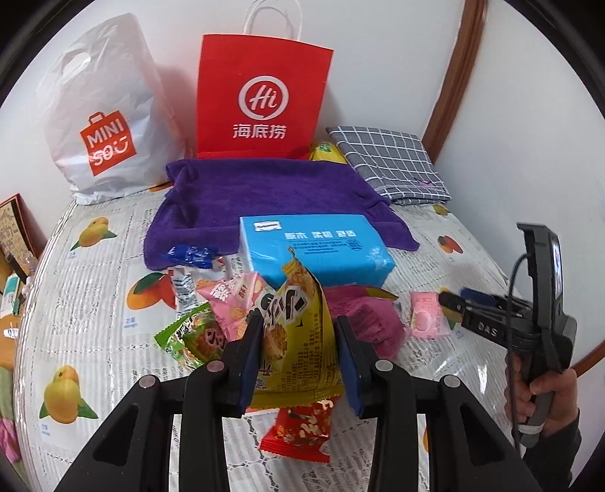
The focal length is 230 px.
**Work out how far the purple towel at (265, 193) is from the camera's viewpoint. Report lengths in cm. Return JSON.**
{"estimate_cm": 37.4}

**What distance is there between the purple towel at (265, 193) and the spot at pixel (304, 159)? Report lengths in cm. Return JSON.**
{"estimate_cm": 13.3}

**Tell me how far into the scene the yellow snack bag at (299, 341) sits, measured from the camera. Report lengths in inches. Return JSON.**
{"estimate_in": 3.6}

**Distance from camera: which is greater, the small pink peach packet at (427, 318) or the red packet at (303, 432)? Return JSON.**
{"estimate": "small pink peach packet"}

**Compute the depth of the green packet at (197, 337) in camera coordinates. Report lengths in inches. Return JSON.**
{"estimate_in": 5.6}

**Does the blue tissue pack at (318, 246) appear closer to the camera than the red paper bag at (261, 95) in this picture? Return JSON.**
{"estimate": true}

